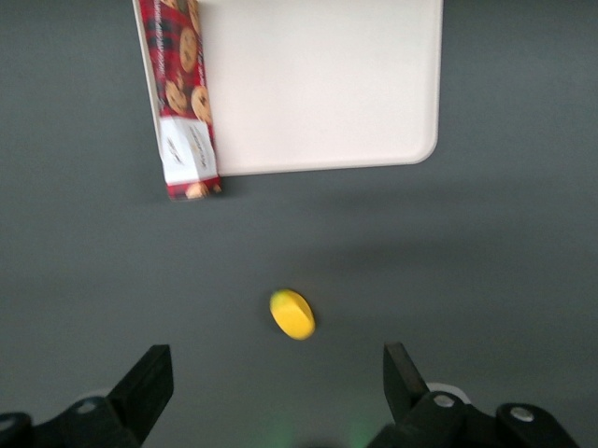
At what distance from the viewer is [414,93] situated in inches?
18.92

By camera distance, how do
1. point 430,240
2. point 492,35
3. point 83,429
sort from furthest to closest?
point 430,240 → point 492,35 → point 83,429

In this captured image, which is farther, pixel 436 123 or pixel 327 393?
pixel 327 393

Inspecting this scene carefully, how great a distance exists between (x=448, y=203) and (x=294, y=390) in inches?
15.87

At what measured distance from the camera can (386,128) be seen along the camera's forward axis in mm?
494

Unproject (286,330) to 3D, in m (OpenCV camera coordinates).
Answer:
(-0.024, 0.159, 0.565)

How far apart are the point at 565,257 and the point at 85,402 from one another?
64.9cm

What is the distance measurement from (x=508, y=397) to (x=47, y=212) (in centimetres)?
81.1

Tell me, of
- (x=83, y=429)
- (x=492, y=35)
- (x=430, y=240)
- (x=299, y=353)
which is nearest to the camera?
(x=83, y=429)

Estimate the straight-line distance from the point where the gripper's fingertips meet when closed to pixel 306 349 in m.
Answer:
0.463

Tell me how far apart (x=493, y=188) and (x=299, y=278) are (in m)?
0.315

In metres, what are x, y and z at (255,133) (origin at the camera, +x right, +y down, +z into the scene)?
(-0.063, -0.131, 0.496)

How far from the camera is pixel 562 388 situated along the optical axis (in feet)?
2.057

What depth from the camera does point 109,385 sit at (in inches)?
24.50

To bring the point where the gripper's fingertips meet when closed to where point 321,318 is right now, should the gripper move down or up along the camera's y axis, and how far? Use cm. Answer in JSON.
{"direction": "down", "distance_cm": 9.3}

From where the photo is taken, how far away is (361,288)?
569 millimetres

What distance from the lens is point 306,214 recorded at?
1.747ft

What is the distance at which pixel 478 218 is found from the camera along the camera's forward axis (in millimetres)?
535

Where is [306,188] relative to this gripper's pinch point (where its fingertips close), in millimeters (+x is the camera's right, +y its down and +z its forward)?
(20, -111, 358)

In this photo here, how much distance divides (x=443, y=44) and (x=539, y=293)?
0.408 meters

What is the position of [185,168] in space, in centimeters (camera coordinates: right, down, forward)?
(-15.0, -7.8, 46.8)

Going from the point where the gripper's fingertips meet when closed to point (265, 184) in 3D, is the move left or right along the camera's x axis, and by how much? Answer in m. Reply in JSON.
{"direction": "left", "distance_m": 0.039}

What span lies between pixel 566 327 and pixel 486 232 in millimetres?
227

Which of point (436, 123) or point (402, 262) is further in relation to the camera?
point (402, 262)

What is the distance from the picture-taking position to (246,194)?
523 millimetres

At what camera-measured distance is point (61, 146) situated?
50.0 cm

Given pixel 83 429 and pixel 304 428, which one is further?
pixel 304 428
